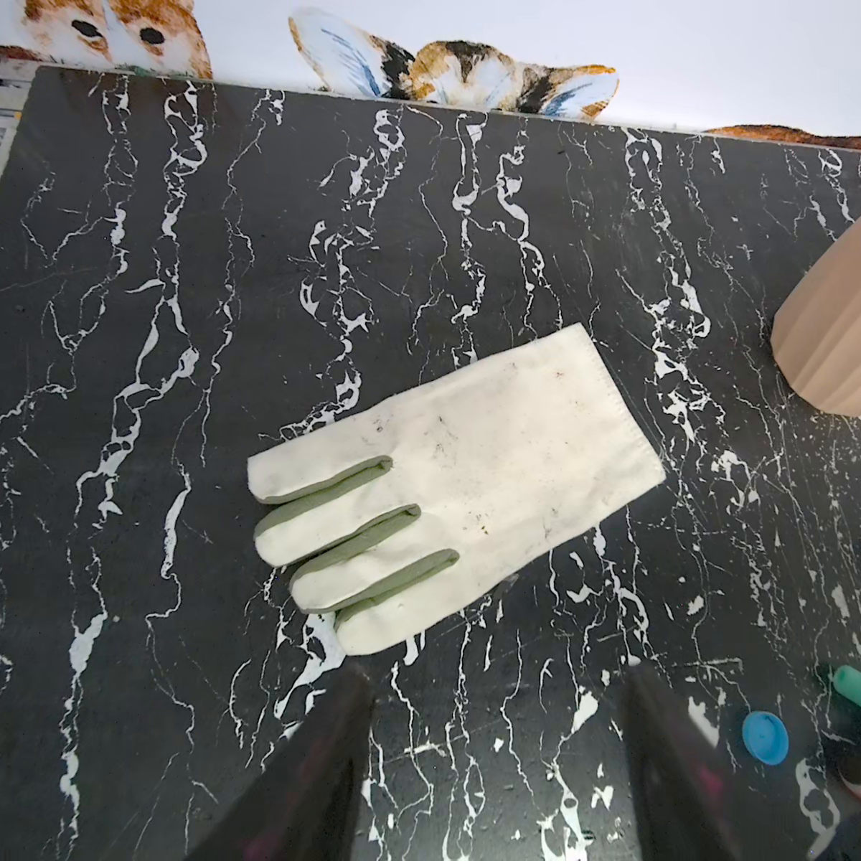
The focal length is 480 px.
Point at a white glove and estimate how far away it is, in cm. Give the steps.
Pixel: (438, 488)
Edge pixels: (310, 557), (622, 401)
Size in the image = √((622 - 310)² + (557 - 401)²) = 349 px
Real size ≈ 23.2 cm
Distance = focal length · real size / size in the image = 480 · 23.2 / 349 = 31.9 cm
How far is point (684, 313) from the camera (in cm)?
40.4
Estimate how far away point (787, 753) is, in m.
0.302
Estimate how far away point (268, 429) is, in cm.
31.4
